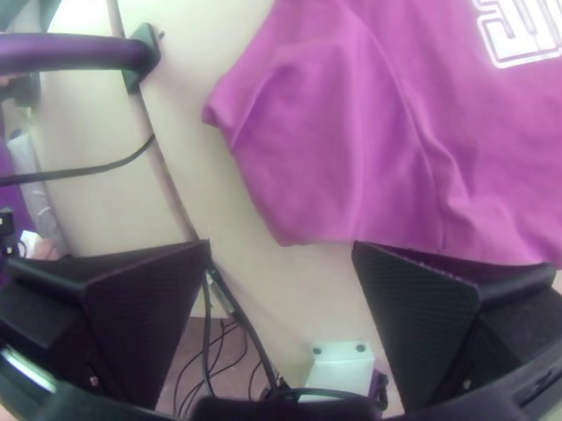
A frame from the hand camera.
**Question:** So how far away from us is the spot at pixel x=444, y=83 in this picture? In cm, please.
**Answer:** The spot at pixel x=444, y=83 sits about 11.3 cm away.

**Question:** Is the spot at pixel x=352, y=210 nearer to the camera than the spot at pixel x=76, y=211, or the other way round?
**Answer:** I'd say the spot at pixel x=352, y=210.

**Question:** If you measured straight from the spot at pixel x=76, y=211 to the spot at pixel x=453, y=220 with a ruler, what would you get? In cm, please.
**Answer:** I'd say 45.3 cm.

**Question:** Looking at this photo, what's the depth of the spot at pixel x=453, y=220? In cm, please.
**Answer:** 11.8 cm or so.

